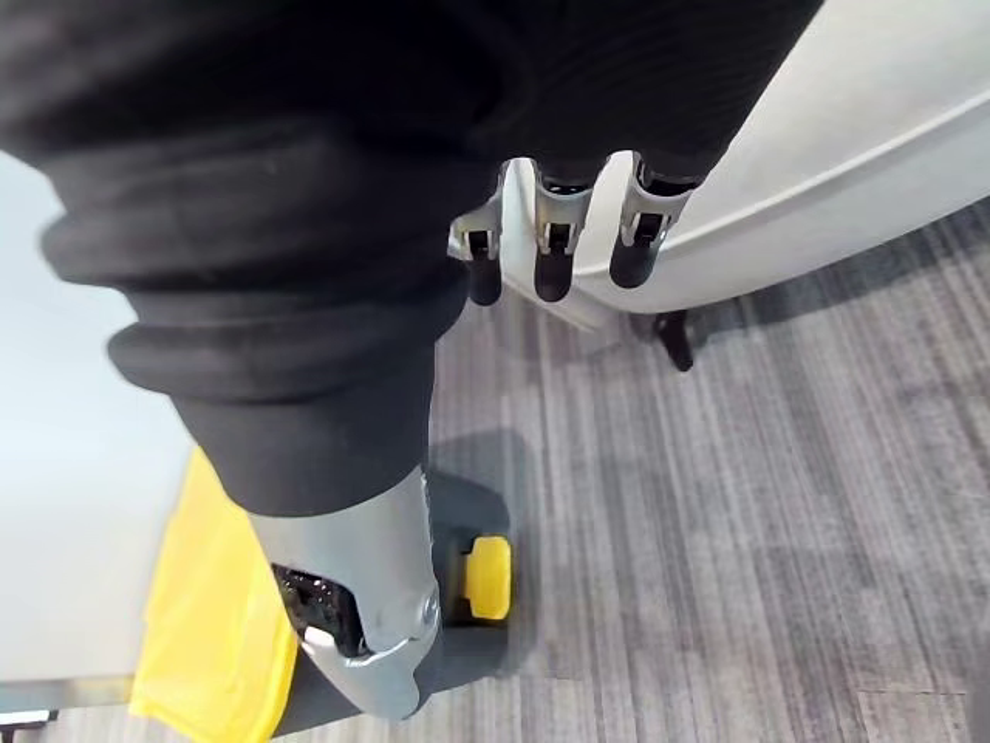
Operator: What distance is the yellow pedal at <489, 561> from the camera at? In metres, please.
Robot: 0.758 metres or so.
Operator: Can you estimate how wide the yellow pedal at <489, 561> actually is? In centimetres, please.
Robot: It's about 7.5 centimetres across.
